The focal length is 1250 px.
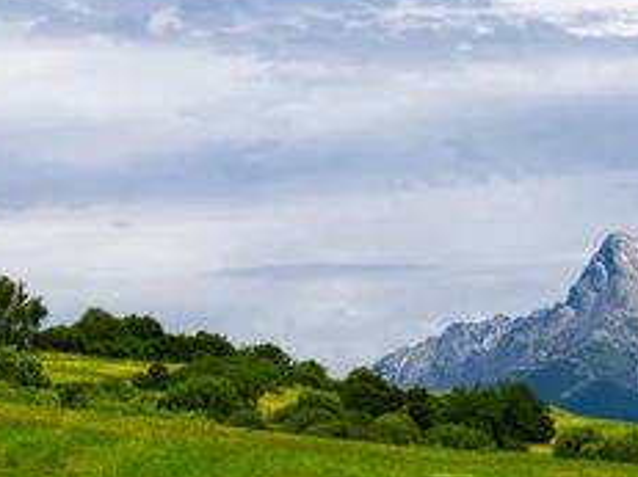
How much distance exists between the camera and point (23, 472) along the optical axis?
55.9m

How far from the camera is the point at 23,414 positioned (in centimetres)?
7167

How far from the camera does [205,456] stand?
209 feet

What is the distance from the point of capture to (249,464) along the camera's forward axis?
62909mm

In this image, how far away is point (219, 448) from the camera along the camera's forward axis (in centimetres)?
6725

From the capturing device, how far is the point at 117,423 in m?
76.4

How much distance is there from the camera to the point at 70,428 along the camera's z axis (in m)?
66.6

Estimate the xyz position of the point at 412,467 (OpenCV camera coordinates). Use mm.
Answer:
(5370, 13007, 70909)

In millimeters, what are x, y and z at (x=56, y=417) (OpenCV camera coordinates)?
(-15096, 10378, 73531)

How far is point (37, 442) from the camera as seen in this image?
61.0m

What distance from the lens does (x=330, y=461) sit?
67286 mm

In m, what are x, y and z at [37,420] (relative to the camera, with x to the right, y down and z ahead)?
(-15.27, 9.92, 69.33)
